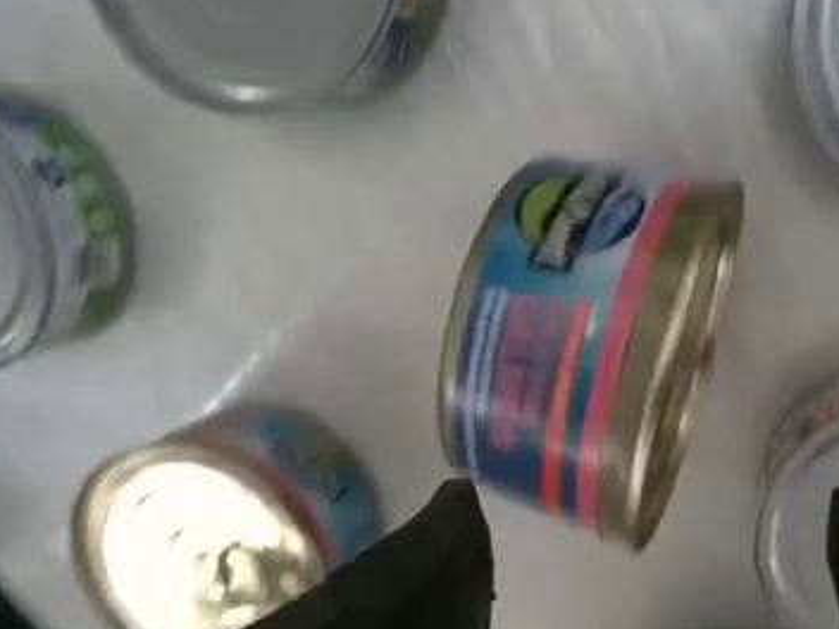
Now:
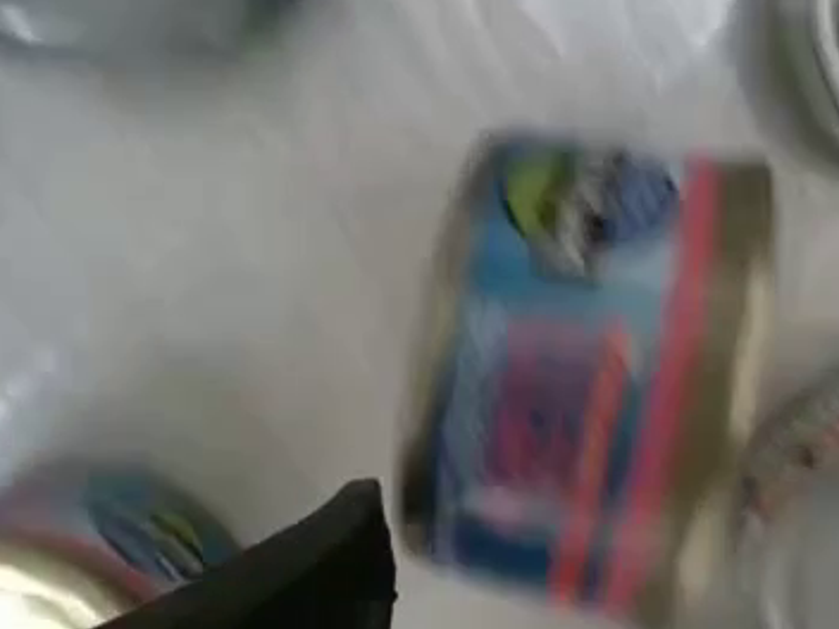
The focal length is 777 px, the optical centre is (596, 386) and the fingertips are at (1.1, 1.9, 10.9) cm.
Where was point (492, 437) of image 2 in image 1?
[496, 383]
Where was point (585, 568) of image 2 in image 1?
[562, 483]
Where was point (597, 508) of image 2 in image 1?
[564, 438]
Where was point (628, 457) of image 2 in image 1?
[585, 402]
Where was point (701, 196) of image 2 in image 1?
[661, 207]
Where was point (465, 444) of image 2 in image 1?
[479, 387]
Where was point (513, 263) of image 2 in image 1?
[515, 256]
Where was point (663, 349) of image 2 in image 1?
[613, 322]
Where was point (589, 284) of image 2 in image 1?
[565, 273]
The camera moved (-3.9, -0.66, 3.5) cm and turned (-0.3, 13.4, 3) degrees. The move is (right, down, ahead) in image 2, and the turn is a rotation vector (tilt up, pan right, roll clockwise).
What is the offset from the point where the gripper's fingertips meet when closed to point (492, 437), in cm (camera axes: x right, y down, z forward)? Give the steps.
Match in image 1: (496, 383)
Lens distortion: small
Without the rotation = (496, 383) rotated by (0.3, -13.4, -3) degrees = (302, 389)
Parallax in x = 302 - 492 = -190 px
Pixels from centre = 302 - 596 = -294 px
Depth = (focal length · move right - pixels from centre · move ahead) / parallax = (777 · (-3.9) - (-294) · 3.5) / (-190) = (-3030.3 - (-1029)) / (-190) = -2001.3 / (-190) = 10.5 cm
Right of the camera = (x - centre x) · depth / focal length = (492 - 596) · 10.5 / 777 = -1.4 cm
Down from the camera = (y - centre y) · depth / focal length = (437 - 386) · 10.5 / 777 = 0.7 cm
Offset = (right, down, depth) - fingertips = (-1.4, 0.7, 10.5) - (1.1, 1.9, 10.9) = (-2.5, -1.2, -0.4) cm
Between the fingers? maybe
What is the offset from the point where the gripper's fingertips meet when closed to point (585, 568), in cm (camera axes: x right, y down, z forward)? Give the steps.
Match in image 1: (562, 483)
Lens distortion: small
Without the rotation = (562, 483) rotated by (0.3, -13.4, -3) degrees = (380, 489)
Parallax in x = 380 - 585 = -205 px
Pixels from centre = 380 - 596 = -216 px
Depth = (focal length · move right - pixels from centre · move ahead) / parallax = (777 · (-3.9) - (-216) · 3.5) / (-205) = (-3030.3 - (-756)) / (-205) = -2274.3 / (-205) = 11.1 cm
Right of the camera = (x - centre x) · depth / focal length = (585 - 596) · 11.1 / 777 = -0.2 cm
Down from the camera = (y - centre y) · depth / focal length = (568 - 386) · 11.1 / 777 = 2.6 cm
Offset = (right, down, depth) - fingertips = (-0.2, 2.6, 11.1) - (1.1, 1.9, 10.9) = (-1.3, 0.7, 0.2) cm
Between the fingers? yes
